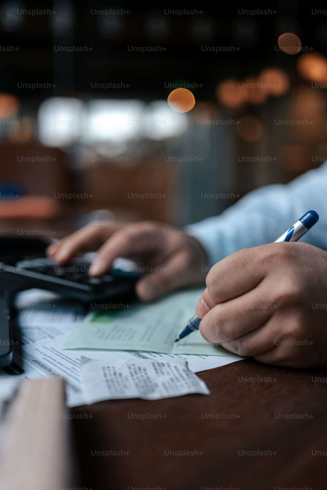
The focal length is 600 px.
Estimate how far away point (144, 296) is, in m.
0.617
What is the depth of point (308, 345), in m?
0.413
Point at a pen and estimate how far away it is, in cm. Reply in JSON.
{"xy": [284, 237], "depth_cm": 46.1}
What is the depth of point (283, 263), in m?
0.419
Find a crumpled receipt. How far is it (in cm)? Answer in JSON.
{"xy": [138, 379], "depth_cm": 39.3}
